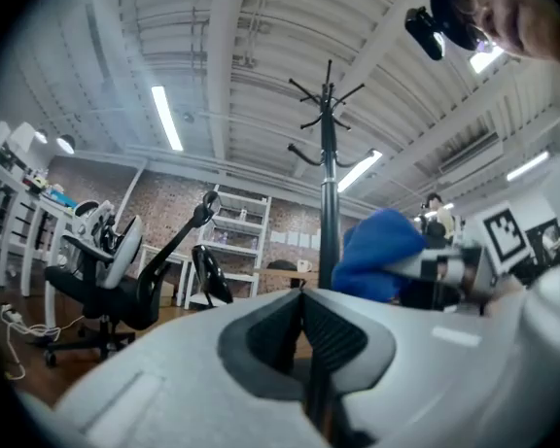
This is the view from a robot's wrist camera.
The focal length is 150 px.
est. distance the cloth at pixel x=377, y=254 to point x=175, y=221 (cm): 313
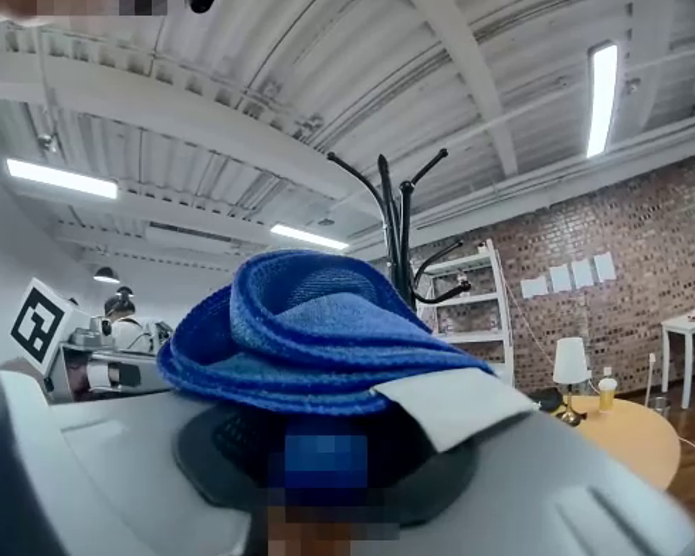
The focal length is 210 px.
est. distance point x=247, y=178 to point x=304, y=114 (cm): 106
